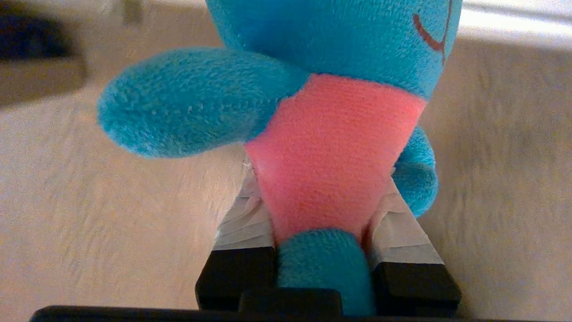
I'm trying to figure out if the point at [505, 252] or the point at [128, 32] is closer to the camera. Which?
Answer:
point at [128, 32]
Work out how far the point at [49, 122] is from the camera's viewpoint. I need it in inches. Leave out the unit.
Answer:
17.3
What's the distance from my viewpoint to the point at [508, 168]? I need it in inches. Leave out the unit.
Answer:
21.8
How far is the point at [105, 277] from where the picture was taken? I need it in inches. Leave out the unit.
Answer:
22.1
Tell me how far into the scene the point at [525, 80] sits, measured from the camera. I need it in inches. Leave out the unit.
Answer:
19.2
